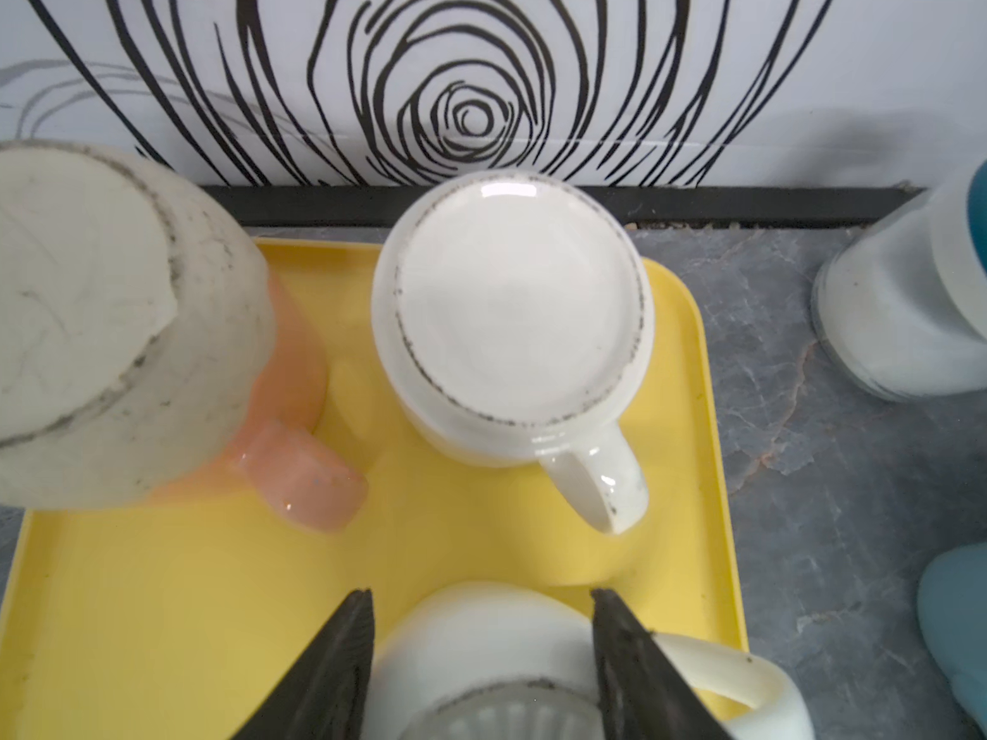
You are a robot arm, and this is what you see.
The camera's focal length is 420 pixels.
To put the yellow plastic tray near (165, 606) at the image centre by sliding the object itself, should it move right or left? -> right
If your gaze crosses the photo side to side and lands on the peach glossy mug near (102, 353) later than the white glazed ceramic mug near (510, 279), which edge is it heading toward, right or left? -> left
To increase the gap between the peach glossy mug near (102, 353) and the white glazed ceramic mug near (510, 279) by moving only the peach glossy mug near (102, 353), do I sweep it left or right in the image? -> left
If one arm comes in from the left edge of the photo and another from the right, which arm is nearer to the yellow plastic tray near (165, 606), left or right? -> left
